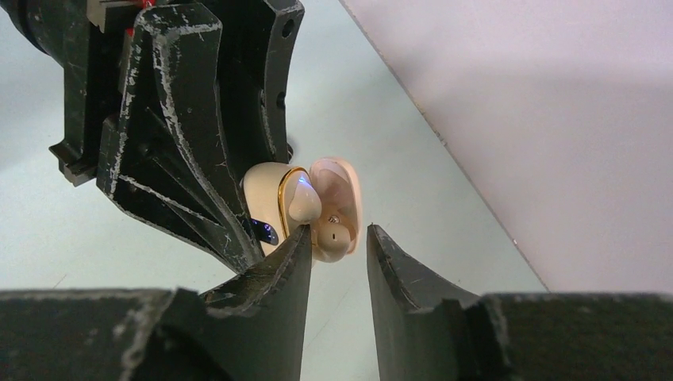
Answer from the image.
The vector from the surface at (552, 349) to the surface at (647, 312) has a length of 1.1 cm.
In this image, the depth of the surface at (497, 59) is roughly 57.7 cm.
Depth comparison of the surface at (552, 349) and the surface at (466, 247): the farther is the surface at (466, 247).
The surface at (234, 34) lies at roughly 13.4 cm from the camera.
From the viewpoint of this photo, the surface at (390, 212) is 60.6 cm away.
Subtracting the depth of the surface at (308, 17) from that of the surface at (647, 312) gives -61.5 cm.
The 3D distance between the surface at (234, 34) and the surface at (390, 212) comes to 50.0 cm.
